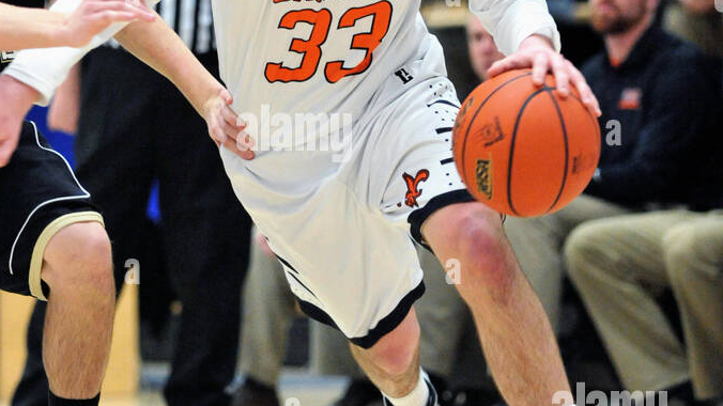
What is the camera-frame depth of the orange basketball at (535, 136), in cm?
398.4
